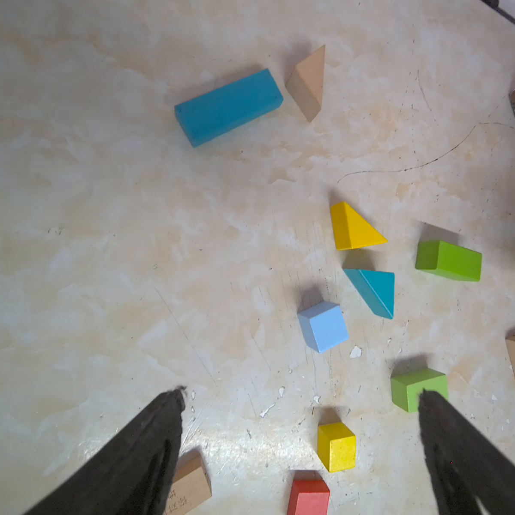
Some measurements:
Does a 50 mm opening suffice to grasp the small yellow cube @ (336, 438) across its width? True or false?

true

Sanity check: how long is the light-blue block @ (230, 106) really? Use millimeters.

91 mm

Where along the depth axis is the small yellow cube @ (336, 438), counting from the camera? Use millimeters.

245 mm

